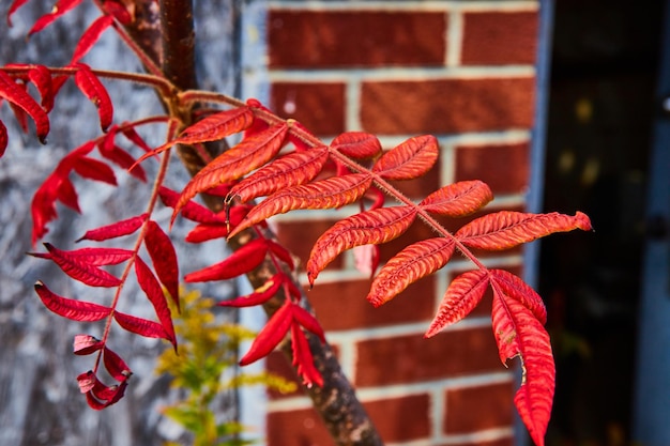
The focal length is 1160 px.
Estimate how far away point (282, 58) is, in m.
1.221
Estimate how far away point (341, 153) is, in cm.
76.2
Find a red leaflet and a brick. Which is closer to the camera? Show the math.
Red leaflet: at (309, 198), depth ~ 69.6 cm
Brick: at (446, 105), depth ~ 130.1 cm
Depths: 69.6 < 130.1
Closer: red leaflet
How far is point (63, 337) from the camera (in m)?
1.261
